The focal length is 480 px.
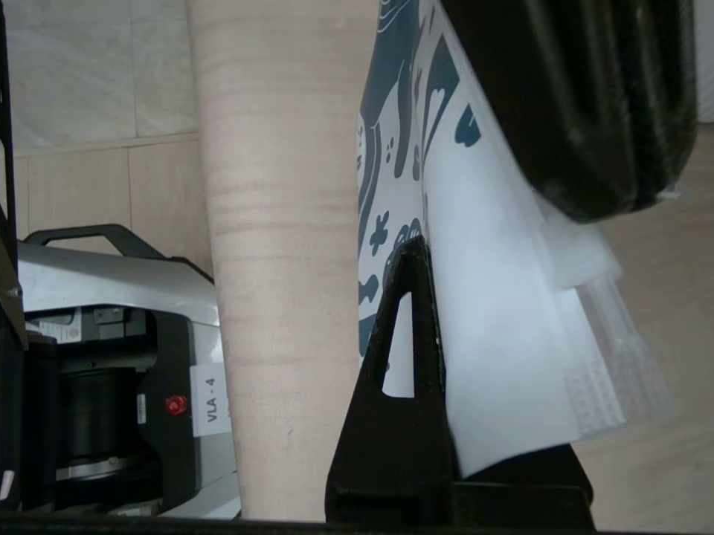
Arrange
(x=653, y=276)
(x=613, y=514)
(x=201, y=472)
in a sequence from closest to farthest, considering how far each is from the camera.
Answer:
1. (x=613, y=514)
2. (x=653, y=276)
3. (x=201, y=472)

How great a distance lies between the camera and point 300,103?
28.2 centimetres

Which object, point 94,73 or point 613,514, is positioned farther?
point 94,73

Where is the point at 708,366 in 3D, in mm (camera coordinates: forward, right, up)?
(241, 188, -53)

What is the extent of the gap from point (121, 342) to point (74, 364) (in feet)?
0.358

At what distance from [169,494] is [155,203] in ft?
2.193

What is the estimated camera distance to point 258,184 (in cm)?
27.3

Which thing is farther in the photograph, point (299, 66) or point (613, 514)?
point (299, 66)

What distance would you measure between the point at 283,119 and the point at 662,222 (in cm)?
22.8

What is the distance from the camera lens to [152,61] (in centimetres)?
125.5

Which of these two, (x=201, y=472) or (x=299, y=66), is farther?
(x=201, y=472)

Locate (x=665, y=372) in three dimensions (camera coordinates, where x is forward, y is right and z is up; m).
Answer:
(0.239, 0.162, -0.055)

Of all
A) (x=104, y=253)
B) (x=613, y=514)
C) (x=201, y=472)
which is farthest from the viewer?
(x=104, y=253)

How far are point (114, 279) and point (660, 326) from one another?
0.777 meters

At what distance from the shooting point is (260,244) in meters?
0.264

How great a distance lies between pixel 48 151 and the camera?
1188mm

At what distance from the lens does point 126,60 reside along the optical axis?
4.123 ft

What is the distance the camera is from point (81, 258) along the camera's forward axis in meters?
0.821

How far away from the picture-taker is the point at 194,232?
1.122 meters

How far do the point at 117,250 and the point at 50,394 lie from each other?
0.400 metres

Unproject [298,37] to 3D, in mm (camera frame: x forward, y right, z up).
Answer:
(292, -35, 139)

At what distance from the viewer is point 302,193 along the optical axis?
10.57 inches

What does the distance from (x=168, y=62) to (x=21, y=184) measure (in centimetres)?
45.5
